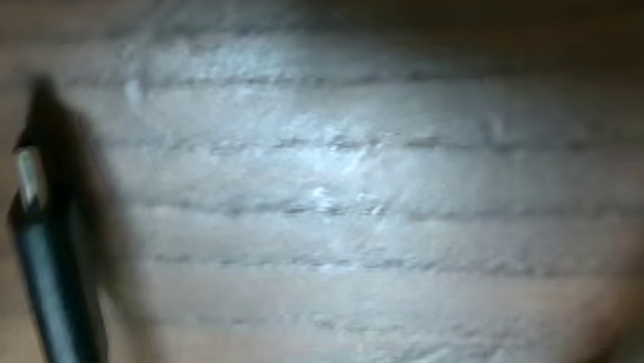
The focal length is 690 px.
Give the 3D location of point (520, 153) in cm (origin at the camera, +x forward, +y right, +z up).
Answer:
(7.0, 1.9, 0.3)

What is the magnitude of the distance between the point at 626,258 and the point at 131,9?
0.057 meters

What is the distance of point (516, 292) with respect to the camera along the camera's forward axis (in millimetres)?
83

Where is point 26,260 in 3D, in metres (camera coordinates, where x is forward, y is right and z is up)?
(0.065, -0.030, -0.008)

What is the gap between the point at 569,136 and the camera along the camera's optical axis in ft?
0.225

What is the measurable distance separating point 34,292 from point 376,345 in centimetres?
4.4

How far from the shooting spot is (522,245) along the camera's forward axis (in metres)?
0.078

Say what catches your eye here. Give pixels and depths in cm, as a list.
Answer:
- charger plug (45, 264): 6.5 cm

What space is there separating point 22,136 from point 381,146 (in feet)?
0.121

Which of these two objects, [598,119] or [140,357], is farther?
[140,357]

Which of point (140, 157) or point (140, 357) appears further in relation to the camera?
point (140, 357)

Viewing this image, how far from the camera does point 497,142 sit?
0.069m

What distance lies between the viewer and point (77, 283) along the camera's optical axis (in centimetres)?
6.8

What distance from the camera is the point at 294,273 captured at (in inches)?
3.19

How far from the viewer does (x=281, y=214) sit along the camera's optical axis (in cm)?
7.5

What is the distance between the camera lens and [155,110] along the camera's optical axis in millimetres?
66
